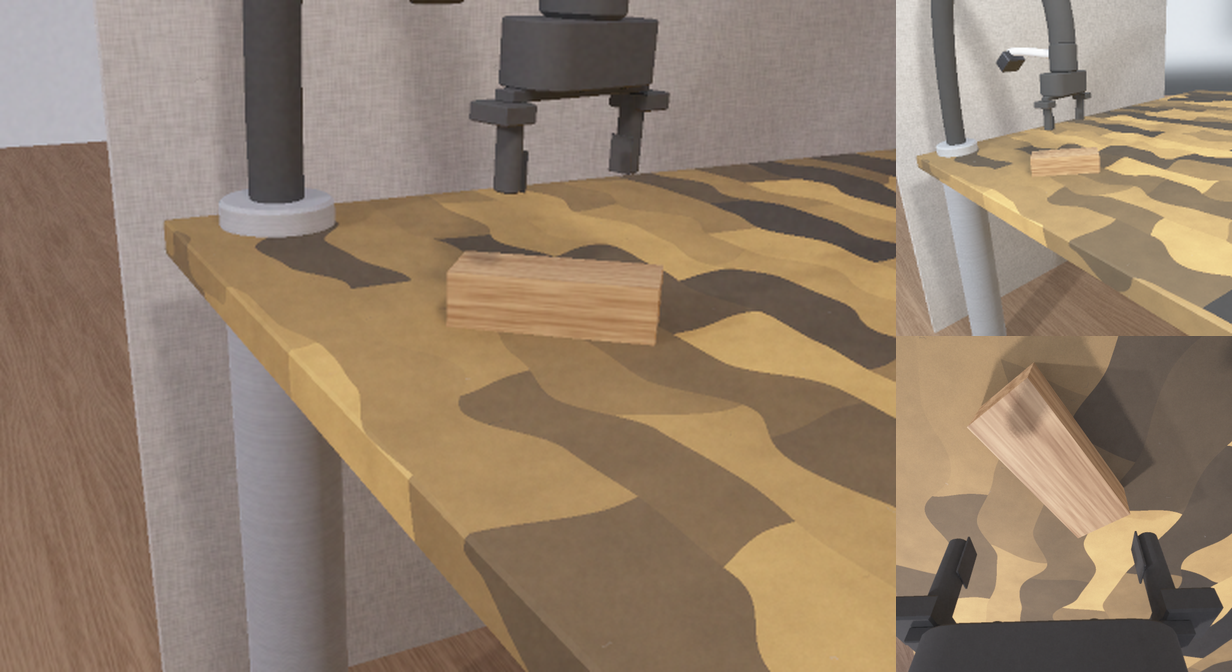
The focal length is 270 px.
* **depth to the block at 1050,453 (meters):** 0.17
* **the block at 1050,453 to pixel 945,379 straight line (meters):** 0.08
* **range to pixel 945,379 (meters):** 0.17
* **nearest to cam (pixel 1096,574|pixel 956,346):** pixel 956,346
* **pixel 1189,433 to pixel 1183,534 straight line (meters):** 0.11
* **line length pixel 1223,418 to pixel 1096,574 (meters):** 0.20
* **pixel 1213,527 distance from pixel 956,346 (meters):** 0.25
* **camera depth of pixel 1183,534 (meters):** 0.26
